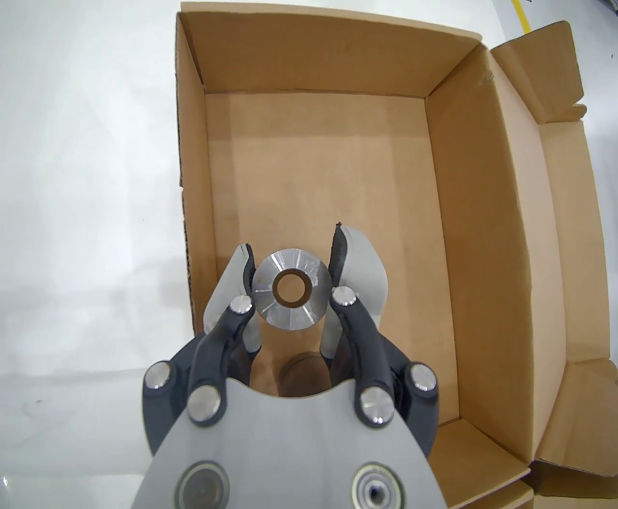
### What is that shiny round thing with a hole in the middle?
A metal ring or bushing

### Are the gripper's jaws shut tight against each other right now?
No, they are apart, with a round metal piece between them.

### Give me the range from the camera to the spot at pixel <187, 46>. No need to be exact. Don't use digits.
Fourteen centimetres

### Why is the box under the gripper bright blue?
The box isn't blue; it's plain brown.

